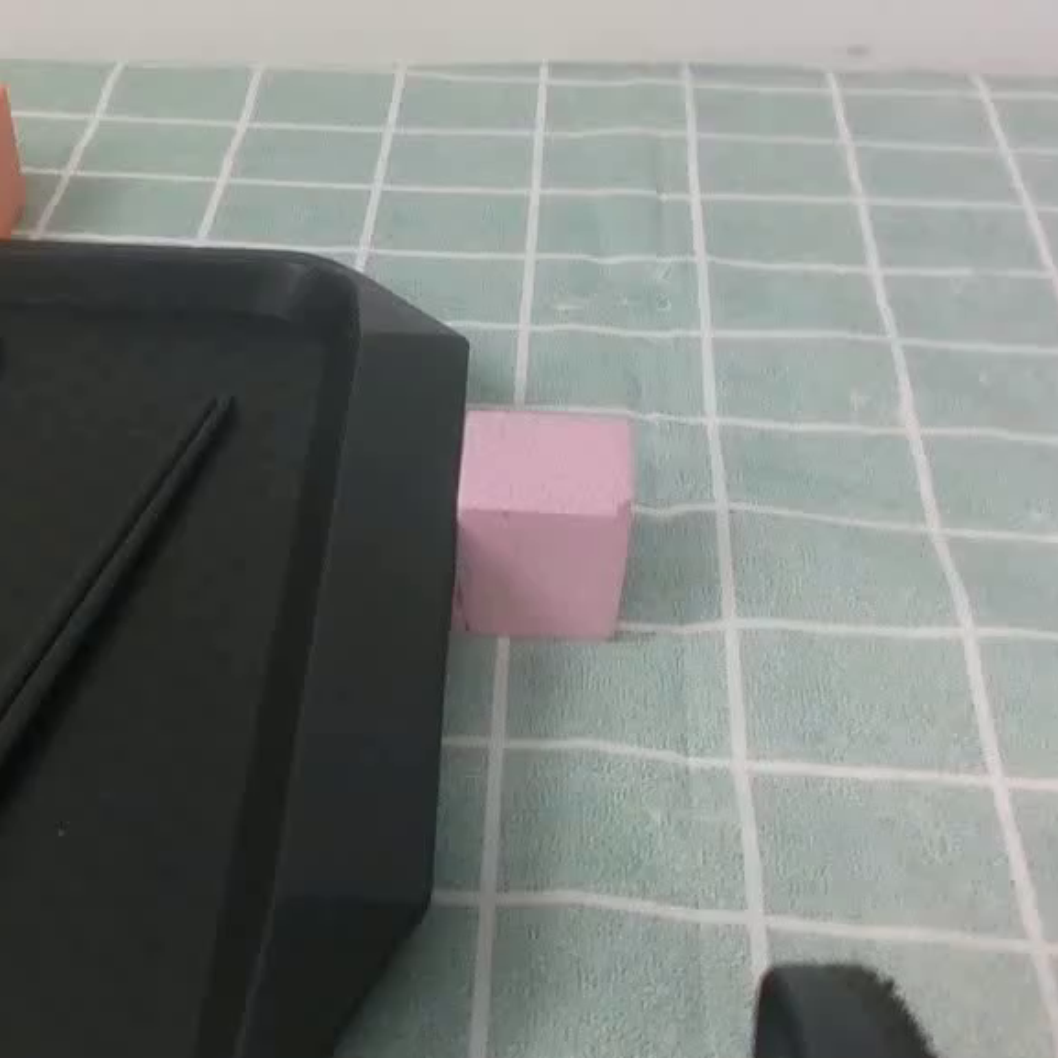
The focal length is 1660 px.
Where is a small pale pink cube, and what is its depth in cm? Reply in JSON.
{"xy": [543, 523], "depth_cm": 32.4}
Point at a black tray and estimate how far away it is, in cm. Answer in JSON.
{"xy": [378, 606], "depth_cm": 30.6}
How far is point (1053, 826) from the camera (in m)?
0.305
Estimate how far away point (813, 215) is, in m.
0.480
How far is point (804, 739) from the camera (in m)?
0.323
